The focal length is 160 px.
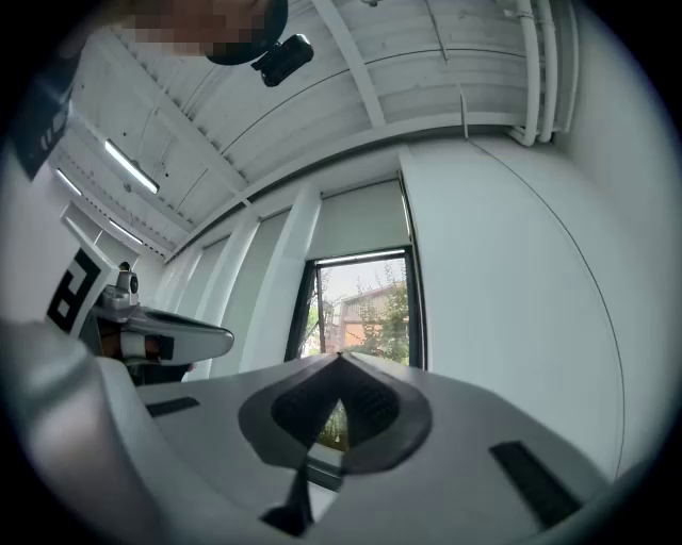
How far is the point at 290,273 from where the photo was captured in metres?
1.004

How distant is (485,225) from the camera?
0.530 meters

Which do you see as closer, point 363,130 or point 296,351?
point 296,351

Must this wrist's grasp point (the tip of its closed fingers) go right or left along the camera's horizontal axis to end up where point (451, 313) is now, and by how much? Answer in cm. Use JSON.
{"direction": "right", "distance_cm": 34.9}

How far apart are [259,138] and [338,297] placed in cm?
171.5

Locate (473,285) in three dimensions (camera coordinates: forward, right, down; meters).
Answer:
(0.455, 0.438, 0.044)

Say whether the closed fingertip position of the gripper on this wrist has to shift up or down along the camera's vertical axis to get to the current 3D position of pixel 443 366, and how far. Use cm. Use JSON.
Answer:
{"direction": "down", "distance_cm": 22.0}

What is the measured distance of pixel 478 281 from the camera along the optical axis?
453mm

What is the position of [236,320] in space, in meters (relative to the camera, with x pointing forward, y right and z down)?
(1.221, -0.937, 0.420)

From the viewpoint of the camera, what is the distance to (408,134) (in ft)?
3.574

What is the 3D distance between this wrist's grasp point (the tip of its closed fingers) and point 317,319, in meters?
1.091

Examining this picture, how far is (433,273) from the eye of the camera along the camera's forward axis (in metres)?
0.533

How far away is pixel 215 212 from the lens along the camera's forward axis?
1.883 meters

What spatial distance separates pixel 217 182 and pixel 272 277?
1.785 meters

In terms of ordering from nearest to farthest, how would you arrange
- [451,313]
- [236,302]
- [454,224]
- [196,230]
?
1. [451,313]
2. [454,224]
3. [236,302]
4. [196,230]

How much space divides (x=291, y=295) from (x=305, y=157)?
120.8cm

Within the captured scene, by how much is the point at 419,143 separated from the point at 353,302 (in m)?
1.397

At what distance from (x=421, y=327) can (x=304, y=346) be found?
0.773 m

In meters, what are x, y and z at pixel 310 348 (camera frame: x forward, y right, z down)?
(1.064, -0.232, 0.537)

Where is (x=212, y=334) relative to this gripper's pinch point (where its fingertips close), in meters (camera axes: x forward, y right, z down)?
(0.012, -0.113, 0.004)

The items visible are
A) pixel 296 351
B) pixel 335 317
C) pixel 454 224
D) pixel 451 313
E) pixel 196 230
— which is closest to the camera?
pixel 451 313

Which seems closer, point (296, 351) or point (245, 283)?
point (296, 351)

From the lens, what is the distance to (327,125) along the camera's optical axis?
1104 millimetres

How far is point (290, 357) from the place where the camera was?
0.874m

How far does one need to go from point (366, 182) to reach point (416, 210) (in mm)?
775

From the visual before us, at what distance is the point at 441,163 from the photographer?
0.817 meters

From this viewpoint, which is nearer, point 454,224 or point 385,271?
point 454,224
